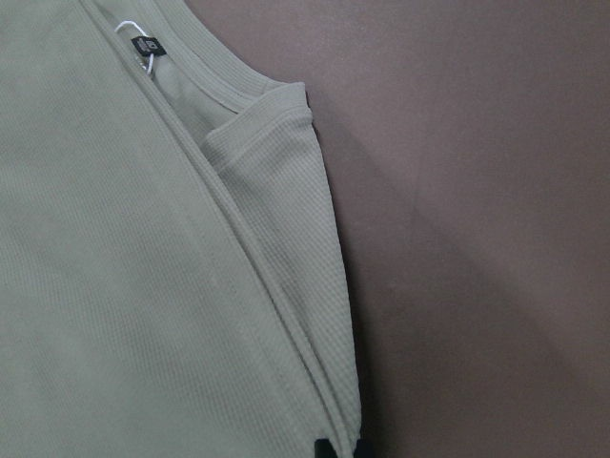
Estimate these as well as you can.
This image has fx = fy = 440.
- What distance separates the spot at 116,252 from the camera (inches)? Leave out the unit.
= 9.0
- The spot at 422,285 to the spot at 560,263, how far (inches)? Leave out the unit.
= 2.3
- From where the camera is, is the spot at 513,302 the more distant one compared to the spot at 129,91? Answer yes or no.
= No
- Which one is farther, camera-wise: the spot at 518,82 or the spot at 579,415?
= spot at 518,82
